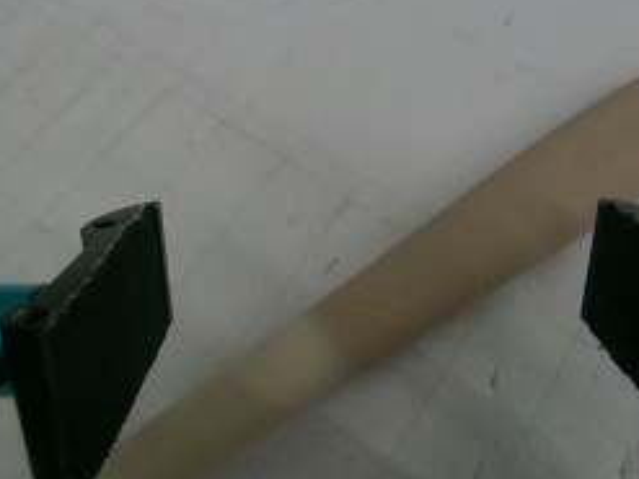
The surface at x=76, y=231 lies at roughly 13 cm from the camera.
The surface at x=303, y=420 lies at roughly 11 cm from the camera.
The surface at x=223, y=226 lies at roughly 13 cm from the camera.
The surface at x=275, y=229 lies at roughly 13 cm from the camera.
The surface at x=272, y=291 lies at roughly 12 cm from the camera.
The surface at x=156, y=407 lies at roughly 12 cm from the camera.
